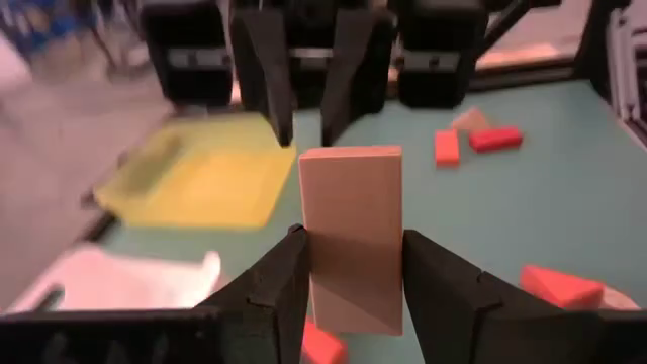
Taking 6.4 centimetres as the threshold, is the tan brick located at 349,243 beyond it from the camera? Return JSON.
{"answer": true}
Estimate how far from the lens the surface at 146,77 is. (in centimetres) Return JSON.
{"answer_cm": 385.1}
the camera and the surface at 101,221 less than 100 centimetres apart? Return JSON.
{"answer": true}
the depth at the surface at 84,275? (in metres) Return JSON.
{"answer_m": 0.353}
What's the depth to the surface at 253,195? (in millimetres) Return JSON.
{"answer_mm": 456}
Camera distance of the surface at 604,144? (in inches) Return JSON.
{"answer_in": 16.2}
